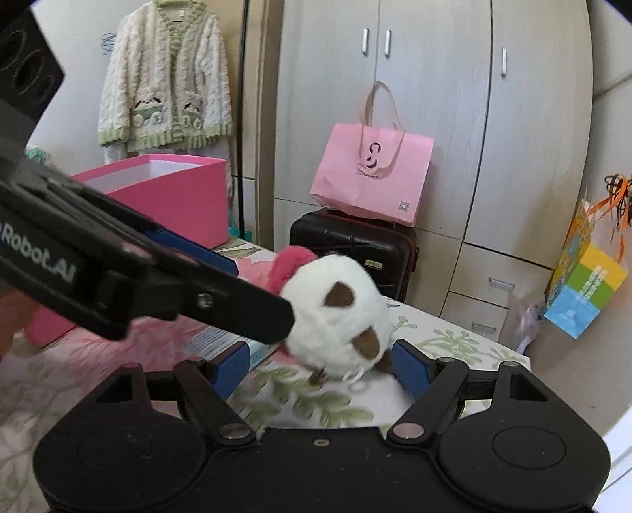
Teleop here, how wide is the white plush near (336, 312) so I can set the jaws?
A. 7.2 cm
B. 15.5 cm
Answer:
A
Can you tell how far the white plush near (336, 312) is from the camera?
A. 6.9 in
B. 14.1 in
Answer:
A
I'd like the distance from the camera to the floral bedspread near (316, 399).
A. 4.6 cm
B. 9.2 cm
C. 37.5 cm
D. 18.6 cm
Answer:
D
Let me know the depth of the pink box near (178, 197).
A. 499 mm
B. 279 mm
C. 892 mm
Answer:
B
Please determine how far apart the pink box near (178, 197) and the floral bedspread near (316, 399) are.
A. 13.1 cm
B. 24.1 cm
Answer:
B
